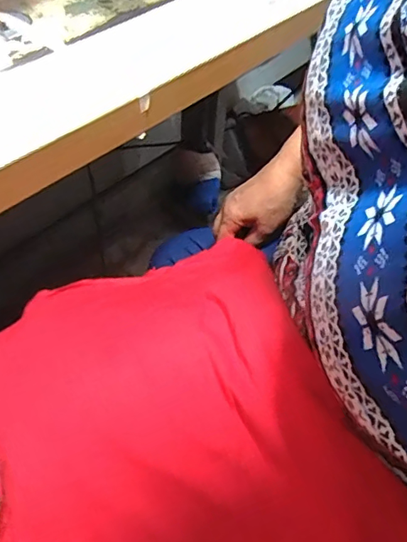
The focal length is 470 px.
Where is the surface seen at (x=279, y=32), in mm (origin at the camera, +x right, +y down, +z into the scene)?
(80, -252, 544)

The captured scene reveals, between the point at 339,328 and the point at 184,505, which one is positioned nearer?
the point at 339,328

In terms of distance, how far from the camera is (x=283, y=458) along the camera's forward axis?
31.3cm

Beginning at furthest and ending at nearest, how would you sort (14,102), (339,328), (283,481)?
(14,102), (283,481), (339,328)

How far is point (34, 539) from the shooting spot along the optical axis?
32.2cm

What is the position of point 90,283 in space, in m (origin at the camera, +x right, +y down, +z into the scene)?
(-0.125, 0.017, 0.506)

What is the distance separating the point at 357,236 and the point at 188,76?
308 millimetres

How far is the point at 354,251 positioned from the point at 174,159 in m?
0.97

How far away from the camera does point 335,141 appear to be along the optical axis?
26.4cm

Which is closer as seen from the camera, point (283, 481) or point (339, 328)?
point (339, 328)

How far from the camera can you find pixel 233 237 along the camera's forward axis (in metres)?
0.54

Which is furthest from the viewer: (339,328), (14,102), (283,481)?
(14,102)

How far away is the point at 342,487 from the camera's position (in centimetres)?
30.0

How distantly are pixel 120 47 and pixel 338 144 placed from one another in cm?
38.0

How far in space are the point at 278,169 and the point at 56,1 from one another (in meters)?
0.32

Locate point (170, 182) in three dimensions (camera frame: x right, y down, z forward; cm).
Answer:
(-8.8, -21.3, 120.6)

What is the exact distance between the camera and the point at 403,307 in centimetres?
18.4

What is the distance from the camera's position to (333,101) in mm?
266

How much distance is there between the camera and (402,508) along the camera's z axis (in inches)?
11.33

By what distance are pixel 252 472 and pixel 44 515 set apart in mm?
160

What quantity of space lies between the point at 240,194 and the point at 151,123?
130 mm

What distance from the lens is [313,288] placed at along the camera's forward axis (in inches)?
9.68
